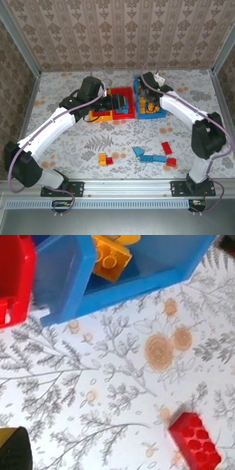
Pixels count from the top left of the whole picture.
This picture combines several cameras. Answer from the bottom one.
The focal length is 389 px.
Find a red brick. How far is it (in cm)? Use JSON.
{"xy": [193, 444], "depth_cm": 40.2}
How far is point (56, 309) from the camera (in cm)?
28.8
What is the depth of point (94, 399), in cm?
36.2
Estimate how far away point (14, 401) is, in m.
0.316
